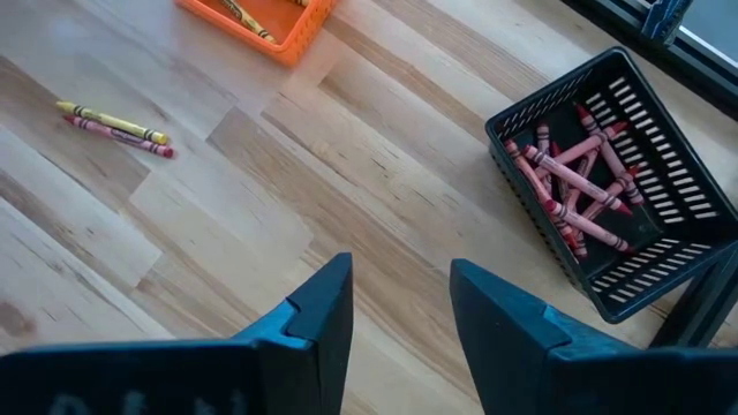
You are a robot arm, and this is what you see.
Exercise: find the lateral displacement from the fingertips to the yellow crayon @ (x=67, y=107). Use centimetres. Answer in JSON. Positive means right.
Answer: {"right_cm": -25.9}
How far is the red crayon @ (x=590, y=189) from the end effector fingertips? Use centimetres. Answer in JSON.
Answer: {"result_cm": 22.0}
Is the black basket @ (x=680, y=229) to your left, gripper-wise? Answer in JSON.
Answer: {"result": false}
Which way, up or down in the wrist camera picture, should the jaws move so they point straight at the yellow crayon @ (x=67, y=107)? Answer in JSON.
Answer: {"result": "up"}
